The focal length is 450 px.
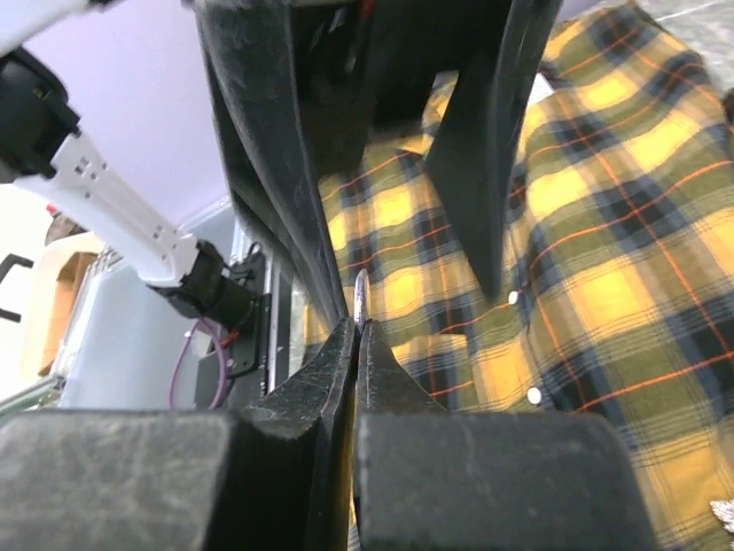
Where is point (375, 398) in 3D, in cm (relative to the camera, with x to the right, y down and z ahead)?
(0.0, 2.3, 8.2)

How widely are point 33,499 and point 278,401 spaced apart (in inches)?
2.05

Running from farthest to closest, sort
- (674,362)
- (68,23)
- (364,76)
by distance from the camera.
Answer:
(68,23) > (674,362) > (364,76)

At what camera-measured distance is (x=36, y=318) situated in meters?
1.132

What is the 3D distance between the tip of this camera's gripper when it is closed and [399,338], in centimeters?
34.9

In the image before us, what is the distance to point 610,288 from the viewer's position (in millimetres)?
348

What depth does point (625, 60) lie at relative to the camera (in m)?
0.511

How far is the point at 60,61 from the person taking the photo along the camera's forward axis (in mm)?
631

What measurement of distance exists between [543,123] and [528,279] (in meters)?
0.205

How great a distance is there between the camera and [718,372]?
296 mm

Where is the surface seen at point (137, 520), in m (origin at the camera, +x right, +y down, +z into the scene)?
(-0.016, 0.016, 0.029)

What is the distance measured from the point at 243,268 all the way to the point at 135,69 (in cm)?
32.9

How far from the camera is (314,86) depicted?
0.155 metres

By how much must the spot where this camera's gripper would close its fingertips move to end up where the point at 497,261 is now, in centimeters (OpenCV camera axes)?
(5.4, -2.3, 3.2)

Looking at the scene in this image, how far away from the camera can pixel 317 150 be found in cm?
17.9

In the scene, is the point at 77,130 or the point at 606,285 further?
the point at 77,130

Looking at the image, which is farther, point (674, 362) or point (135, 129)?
point (135, 129)

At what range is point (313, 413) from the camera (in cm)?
7.5

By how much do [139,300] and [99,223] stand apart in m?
0.450

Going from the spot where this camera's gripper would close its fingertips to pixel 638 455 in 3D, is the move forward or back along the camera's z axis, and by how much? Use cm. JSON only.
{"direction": "forward", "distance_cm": 15.0}

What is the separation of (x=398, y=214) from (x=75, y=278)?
3.047ft

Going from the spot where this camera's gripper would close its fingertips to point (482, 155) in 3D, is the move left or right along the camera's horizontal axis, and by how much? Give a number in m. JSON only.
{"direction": "right", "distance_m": 0.045}

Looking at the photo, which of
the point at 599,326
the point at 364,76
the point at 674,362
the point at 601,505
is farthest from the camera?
the point at 599,326

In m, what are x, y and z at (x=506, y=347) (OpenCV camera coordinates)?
(0.119, 0.068, 0.412)

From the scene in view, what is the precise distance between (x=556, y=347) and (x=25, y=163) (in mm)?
452

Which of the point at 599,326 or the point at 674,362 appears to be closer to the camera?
the point at 674,362

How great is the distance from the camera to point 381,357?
106 mm
